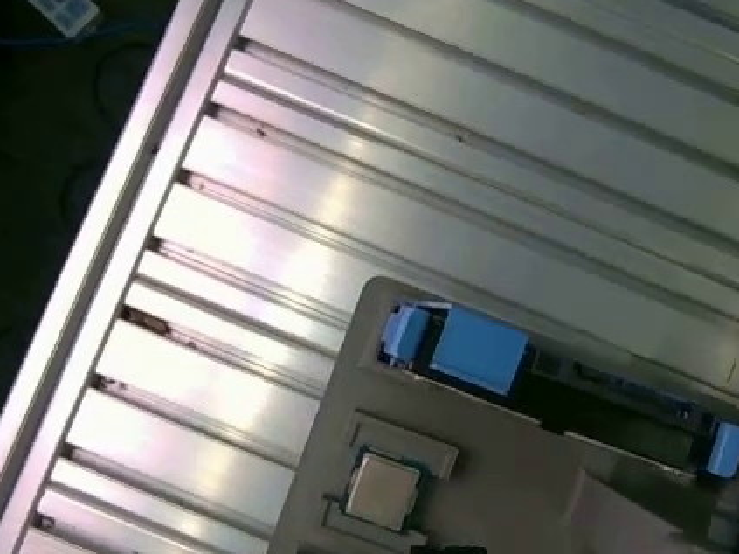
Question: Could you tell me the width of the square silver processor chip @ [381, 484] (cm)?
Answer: 3

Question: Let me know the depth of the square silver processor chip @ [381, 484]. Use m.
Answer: 0.35

